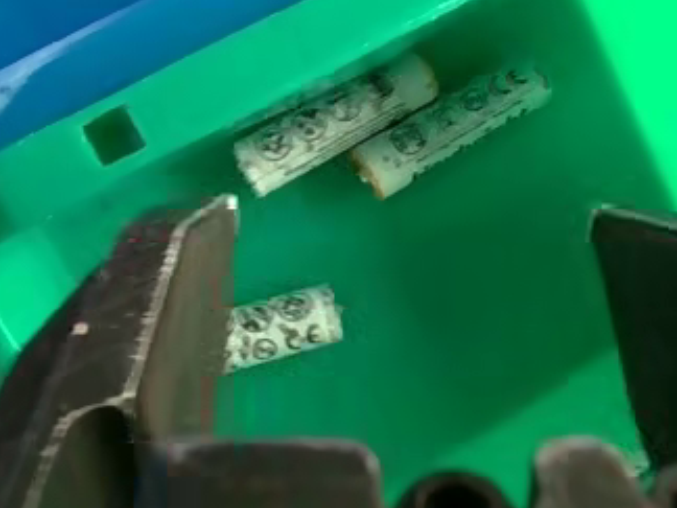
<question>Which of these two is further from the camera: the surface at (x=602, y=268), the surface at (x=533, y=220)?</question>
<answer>The surface at (x=533, y=220)</answer>
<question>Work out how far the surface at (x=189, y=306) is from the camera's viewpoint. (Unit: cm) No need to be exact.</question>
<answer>9 centimeters</answer>
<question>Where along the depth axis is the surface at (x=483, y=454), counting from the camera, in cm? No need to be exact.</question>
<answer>20 centimeters</answer>
